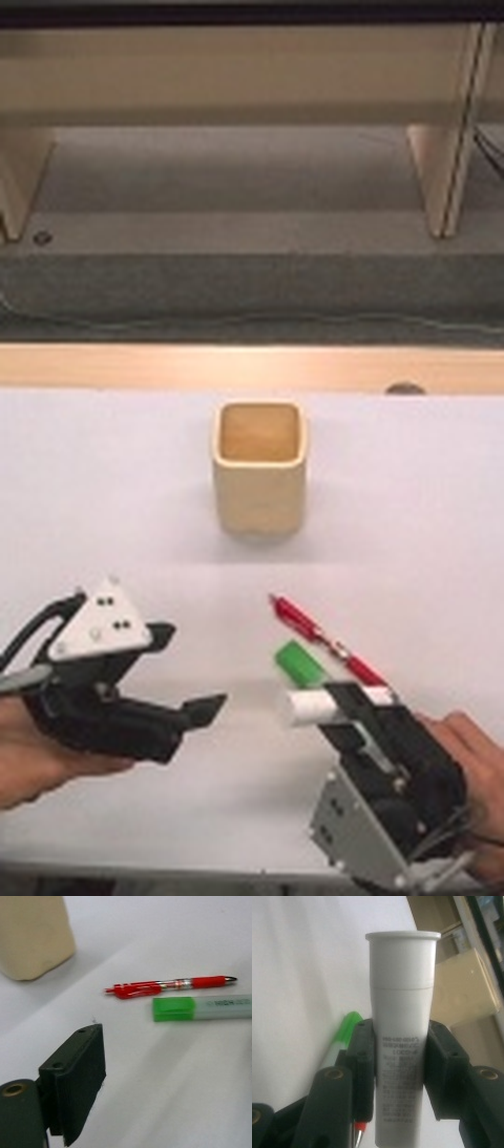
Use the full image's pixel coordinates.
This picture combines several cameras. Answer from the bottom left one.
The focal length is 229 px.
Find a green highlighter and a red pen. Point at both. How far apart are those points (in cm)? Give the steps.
Green highlighter: at (210, 1007), depth ≈ 22.6 cm
Red pen: at (170, 986), depth ≈ 24.8 cm
Gap in the image plane ≈ 4.6 cm
Depth gap = 24.8 - 22.6 = 2.2 cm
Distance = √(gap in the image plane² + depth gap²) = √(4.6² + 2.2²) = 5.1 cm
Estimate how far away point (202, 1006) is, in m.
0.226
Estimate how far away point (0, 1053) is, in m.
0.198
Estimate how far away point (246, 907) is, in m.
0.370
